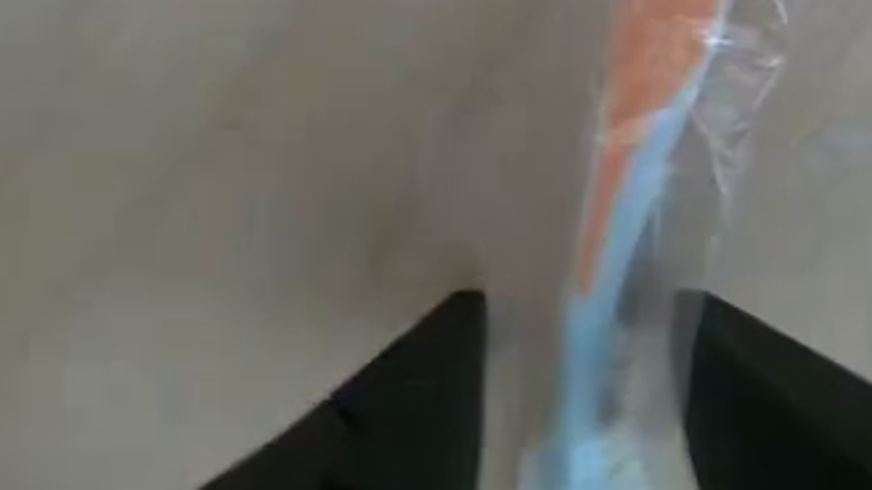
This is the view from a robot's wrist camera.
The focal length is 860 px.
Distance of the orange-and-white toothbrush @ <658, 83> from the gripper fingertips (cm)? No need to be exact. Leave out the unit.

3

